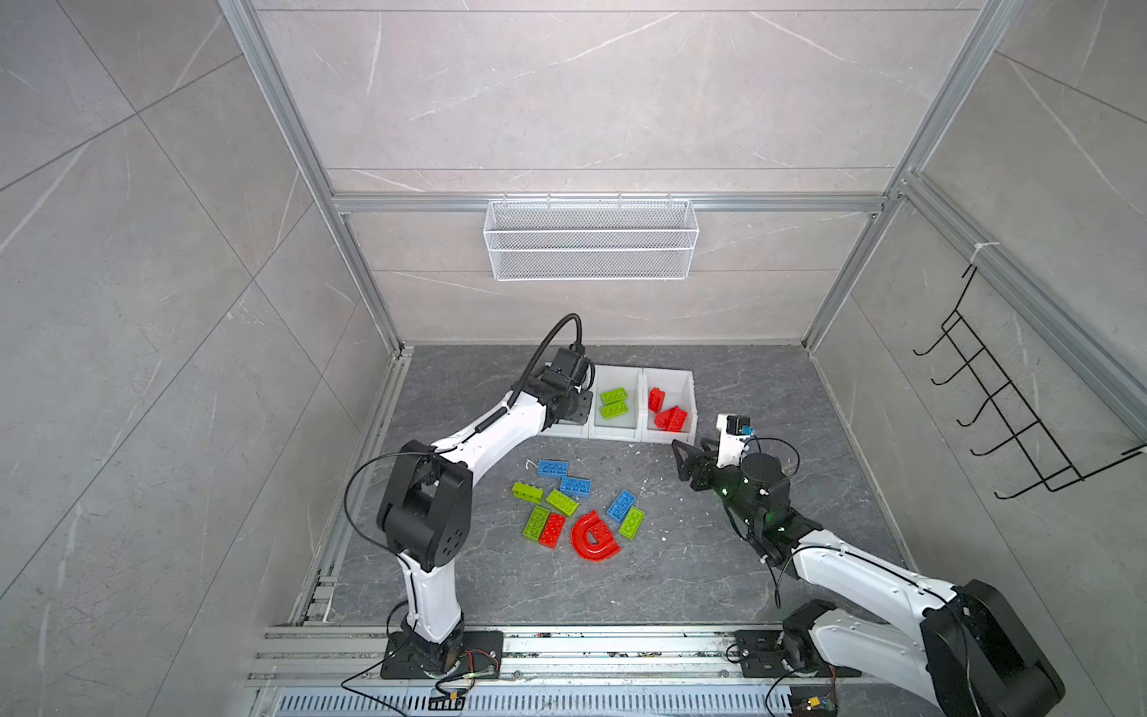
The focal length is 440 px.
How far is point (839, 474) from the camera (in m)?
0.98
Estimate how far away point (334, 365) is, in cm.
98.0
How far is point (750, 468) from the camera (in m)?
0.65
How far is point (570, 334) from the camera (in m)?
1.25
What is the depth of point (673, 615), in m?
0.80
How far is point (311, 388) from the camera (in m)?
0.91
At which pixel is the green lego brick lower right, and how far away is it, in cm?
(617, 395), 110.1 cm
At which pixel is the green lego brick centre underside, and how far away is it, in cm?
(633, 519), 90.5 cm
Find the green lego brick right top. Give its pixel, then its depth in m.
(613, 410), 1.078 m
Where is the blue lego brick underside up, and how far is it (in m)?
(617, 511), 0.904 m
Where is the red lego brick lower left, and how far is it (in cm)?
(552, 529), 87.5 cm
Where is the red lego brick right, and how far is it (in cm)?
(656, 396), 104.5 cm
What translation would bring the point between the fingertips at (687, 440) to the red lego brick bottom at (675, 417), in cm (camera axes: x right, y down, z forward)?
1.4, -3.1, 17.7
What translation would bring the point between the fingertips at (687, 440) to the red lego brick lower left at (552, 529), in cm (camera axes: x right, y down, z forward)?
-26.4, 18.3, 3.1
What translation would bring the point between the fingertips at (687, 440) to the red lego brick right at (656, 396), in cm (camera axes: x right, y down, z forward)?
-2.6, -7.9, 20.1
